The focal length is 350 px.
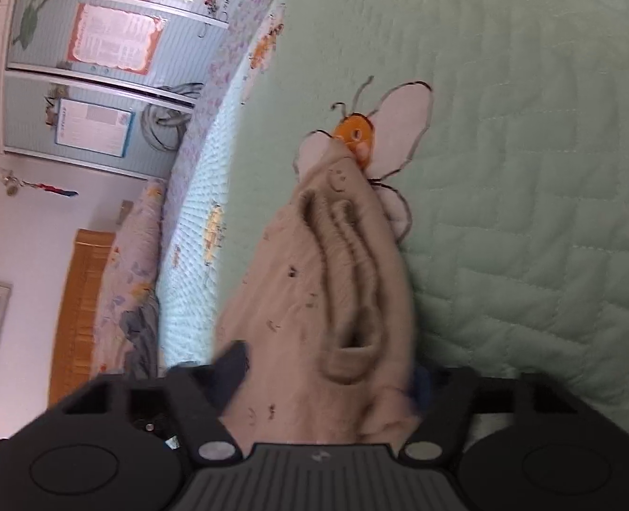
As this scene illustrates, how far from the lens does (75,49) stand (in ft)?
5.528

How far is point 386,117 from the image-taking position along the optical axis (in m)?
0.199

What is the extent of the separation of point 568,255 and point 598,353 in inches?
1.38

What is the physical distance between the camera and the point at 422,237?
0.525 ft

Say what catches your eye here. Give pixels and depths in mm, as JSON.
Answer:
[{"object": "bedspread", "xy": [557, 146], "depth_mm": 103}, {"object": "wooden headboard", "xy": [82, 315], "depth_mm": 1615}]

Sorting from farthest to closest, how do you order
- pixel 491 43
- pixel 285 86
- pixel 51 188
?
pixel 51 188, pixel 285 86, pixel 491 43

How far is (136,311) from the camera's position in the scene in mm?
1182

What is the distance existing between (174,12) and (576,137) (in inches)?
96.26

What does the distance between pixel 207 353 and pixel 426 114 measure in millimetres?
435

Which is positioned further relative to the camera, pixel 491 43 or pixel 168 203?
pixel 168 203

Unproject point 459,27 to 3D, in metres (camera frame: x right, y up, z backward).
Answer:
(0.078, 0.125, -0.150)

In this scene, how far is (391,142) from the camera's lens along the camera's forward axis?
0.191 metres

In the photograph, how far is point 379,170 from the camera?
0.649ft

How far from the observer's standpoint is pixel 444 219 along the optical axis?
0.150 meters

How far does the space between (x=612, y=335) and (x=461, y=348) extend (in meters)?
0.064

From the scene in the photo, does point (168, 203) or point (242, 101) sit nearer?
point (242, 101)

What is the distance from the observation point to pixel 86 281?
1.736 meters

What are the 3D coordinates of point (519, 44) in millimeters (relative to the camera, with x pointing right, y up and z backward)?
(91, 96, -117)
